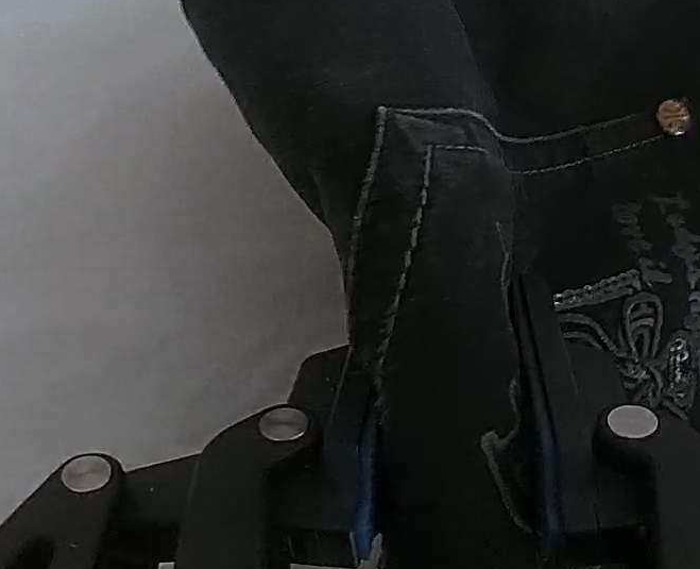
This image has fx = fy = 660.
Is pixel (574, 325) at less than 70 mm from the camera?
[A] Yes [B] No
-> B
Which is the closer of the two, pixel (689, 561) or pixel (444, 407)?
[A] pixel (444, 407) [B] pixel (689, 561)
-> B
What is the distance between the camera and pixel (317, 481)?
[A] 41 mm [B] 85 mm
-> B
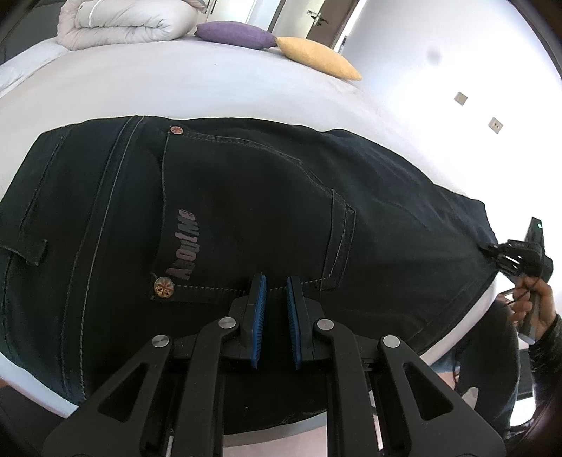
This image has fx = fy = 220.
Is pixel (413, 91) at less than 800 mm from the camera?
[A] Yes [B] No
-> B
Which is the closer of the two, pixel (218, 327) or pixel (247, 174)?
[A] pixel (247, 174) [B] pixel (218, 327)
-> B
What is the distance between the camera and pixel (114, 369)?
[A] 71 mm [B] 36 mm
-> A
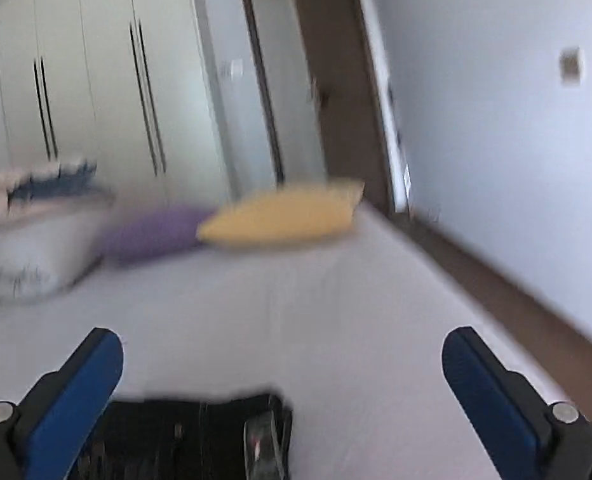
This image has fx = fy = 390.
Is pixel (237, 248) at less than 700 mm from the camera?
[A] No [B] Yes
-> A
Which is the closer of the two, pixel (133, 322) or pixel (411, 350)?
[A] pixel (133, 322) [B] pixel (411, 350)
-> B
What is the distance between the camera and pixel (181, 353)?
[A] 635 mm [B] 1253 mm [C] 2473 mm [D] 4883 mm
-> A
